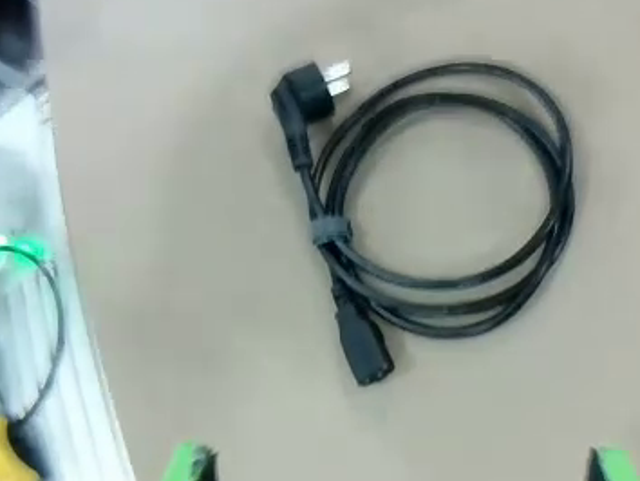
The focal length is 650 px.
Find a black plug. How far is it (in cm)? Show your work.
Position in the image: (306, 94)
Opposite edges: (272, 92), (326, 118)
Size in the image = sqrt((326 - 272)^2 + (118 - 92)^2) = 60 px
Physical size ≈ 3.7 cm
Depth = focal length * physical size / size in the image = 650 * 3.7 / 60 = 40.1 cm
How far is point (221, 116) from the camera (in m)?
0.438
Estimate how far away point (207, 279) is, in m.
0.414
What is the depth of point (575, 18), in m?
0.371
